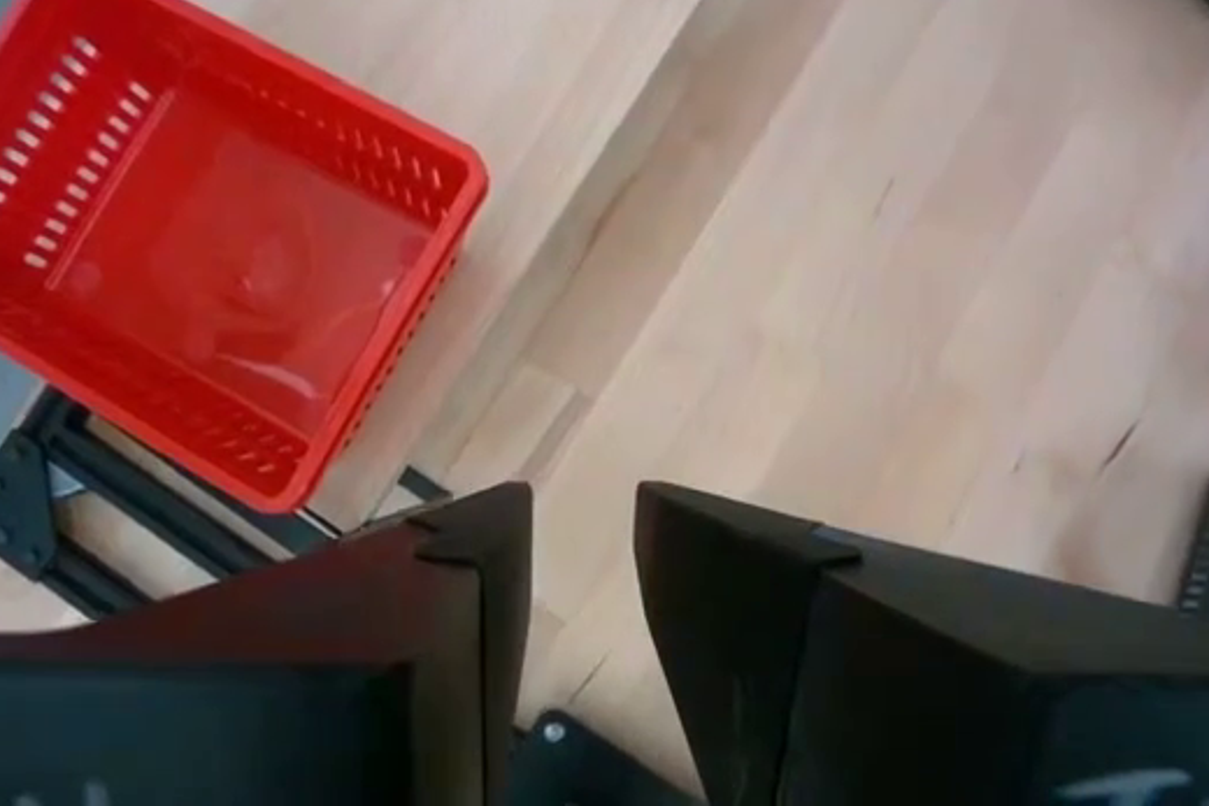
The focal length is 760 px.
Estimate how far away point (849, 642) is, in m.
0.06
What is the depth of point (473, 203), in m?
0.21
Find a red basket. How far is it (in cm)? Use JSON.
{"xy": [175, 214], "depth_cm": 27.3}
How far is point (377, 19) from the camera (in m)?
0.30
